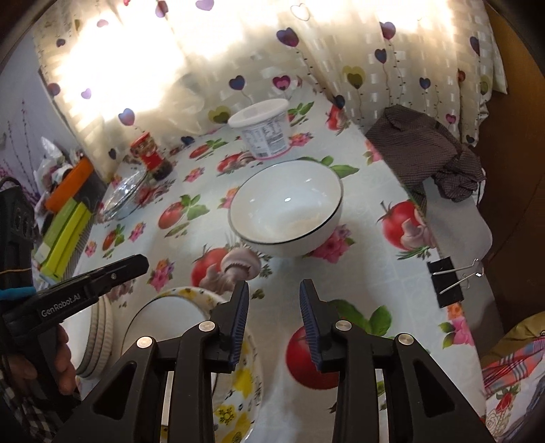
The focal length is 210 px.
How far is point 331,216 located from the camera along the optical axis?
0.561 ft

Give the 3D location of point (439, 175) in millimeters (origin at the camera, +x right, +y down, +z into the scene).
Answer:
(447, -150, 413)

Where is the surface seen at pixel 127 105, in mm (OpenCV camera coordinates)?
(-447, -392, 444)

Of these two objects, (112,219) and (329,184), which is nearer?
(329,184)

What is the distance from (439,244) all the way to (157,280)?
1.947 ft

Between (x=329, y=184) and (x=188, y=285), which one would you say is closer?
(x=329, y=184)

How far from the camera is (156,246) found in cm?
33.5

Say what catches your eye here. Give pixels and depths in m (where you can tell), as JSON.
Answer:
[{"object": "plates", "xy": [92, 337]}, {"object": "binder clip", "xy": [446, 283], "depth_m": 0.150}, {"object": "white bowl", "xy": [286, 208], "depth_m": 0.257}, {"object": "brown cloth", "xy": [429, 153], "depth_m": 0.406}]

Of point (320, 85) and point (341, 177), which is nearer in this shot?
point (341, 177)

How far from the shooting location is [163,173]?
19.98 inches

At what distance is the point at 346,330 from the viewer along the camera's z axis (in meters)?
0.07

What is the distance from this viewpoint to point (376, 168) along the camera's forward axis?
261 millimetres

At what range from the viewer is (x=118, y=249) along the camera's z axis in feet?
1.26

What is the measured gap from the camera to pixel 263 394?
151 mm

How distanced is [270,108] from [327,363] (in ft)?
1.22

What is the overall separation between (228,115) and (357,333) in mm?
642

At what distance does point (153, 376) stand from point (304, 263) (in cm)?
19.0

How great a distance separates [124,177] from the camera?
593mm
